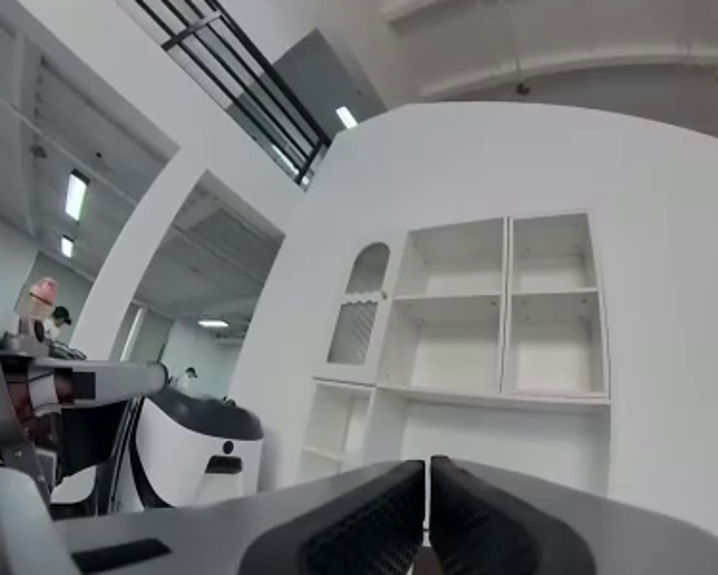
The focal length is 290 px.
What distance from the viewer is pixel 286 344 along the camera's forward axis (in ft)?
5.33

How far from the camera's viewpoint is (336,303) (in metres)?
1.18

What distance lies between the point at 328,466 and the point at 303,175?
7.876 feet

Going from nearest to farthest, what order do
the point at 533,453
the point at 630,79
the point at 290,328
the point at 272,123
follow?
the point at 533,453, the point at 290,328, the point at 272,123, the point at 630,79

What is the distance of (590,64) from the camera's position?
2.98 m

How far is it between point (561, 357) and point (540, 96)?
5221 mm

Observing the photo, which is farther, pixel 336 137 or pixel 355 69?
pixel 355 69

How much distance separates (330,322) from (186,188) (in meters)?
1.36

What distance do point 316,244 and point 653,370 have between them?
1875mm

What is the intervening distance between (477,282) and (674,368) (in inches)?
31.56

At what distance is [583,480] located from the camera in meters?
0.58

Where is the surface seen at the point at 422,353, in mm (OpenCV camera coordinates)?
(249, 265, 1118)

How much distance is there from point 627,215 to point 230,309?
5457 millimetres

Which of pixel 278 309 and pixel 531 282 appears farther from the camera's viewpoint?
pixel 278 309

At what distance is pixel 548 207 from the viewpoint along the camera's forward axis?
1093 mm

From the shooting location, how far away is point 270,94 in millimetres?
2471

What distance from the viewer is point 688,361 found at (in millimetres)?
520

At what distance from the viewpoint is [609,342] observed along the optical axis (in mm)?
557

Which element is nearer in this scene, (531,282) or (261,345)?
(531,282)

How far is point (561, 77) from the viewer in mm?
3443

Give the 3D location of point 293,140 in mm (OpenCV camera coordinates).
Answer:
(-644, -1371, 2659)

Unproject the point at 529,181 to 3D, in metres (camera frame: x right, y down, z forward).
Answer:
(0.811, -0.547, 1.230)

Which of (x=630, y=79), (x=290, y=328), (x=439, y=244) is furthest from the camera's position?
(x=630, y=79)
